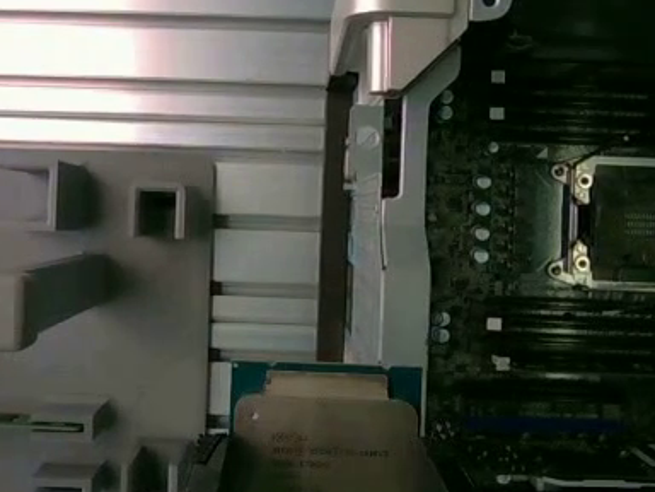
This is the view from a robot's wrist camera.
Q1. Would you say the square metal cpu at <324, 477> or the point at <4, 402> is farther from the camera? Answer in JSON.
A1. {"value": "point at <4, 402>"}

